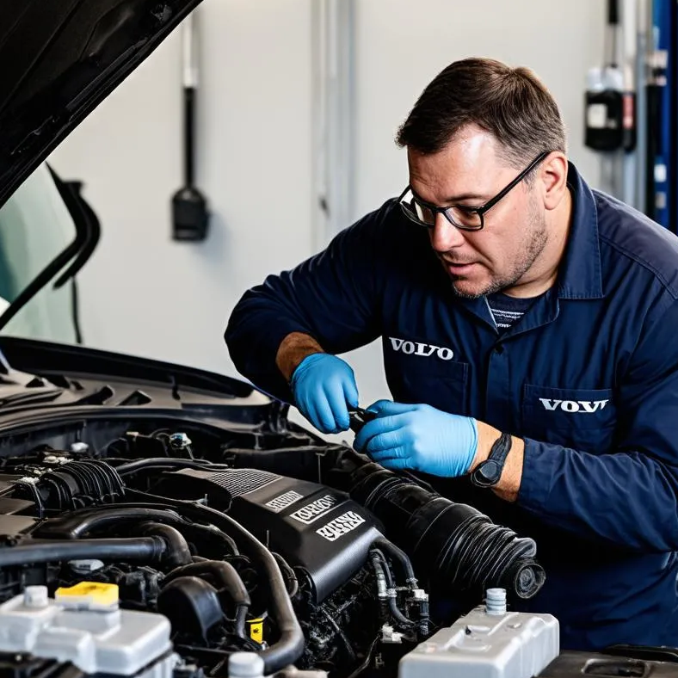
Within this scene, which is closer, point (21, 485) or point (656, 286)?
point (21, 485)

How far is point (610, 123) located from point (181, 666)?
4.09 metres

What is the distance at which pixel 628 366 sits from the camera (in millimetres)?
2058

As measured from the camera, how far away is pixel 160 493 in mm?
1846

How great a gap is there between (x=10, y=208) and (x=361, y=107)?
6.40ft

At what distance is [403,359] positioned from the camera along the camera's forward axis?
2.29 m

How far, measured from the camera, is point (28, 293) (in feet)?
8.72

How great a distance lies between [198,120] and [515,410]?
3.46 metres

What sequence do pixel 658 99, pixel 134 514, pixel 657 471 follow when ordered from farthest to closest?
pixel 658 99
pixel 657 471
pixel 134 514

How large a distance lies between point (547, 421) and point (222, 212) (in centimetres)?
346

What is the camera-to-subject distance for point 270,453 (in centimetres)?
210

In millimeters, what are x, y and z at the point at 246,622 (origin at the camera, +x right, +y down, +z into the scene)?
(-104, 319, 1451)

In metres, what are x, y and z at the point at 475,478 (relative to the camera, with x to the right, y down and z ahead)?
(0.20, 0.21, 1.90)

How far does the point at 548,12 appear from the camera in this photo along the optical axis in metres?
5.07

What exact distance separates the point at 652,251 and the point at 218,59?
11.5 ft

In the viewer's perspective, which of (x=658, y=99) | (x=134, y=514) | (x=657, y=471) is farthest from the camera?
(x=658, y=99)

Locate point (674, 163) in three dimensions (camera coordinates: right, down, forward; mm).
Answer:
(1317, -691, 5046)

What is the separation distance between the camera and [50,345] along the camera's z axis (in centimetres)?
277

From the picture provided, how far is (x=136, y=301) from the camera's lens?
18.2 feet

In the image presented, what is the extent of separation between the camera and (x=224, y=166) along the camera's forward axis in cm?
537

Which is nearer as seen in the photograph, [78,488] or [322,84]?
[78,488]

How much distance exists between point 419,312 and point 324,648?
0.78 metres

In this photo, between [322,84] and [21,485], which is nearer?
[21,485]
